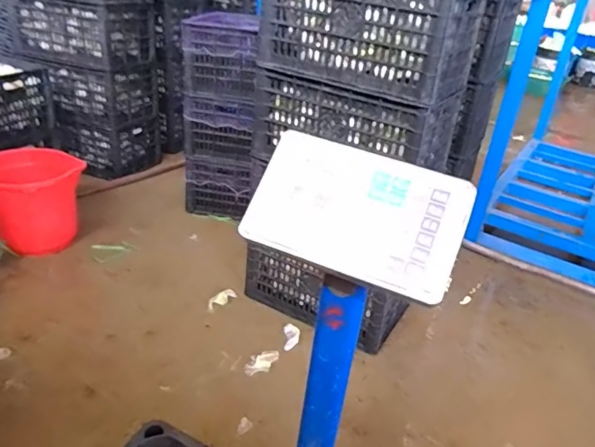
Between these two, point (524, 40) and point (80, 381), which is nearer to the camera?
point (80, 381)

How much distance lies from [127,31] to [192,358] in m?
1.42

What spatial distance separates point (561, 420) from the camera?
3.814 feet

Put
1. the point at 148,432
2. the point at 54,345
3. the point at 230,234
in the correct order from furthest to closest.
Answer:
the point at 230,234
the point at 54,345
the point at 148,432

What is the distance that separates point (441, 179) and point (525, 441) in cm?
81.0

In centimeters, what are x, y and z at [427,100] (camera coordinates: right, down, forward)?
(26.0, -24.6, 94.5)

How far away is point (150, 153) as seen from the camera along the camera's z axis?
234.8 cm

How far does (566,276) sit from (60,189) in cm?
174.3

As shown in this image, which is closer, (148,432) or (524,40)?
(148,432)

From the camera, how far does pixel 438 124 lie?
3.518 ft

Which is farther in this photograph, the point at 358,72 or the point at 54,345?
the point at 54,345

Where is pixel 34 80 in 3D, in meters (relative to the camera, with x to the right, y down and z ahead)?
(-0.985, -0.535, 1.885)

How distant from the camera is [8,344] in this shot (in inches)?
48.32

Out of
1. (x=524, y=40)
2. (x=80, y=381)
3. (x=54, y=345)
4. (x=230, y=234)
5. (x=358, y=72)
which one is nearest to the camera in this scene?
(x=358, y=72)

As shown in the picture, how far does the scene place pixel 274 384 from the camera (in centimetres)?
116.6

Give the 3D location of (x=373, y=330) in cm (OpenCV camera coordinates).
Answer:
(20.0, 28.0, 124.2)

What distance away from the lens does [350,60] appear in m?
1.03

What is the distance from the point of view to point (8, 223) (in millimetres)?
1552

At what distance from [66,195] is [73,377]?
2.143 feet

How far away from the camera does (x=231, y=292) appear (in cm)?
144.3

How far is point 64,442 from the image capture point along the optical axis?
3.257 ft

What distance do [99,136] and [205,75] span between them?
706 millimetres

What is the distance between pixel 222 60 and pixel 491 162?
1.01 meters
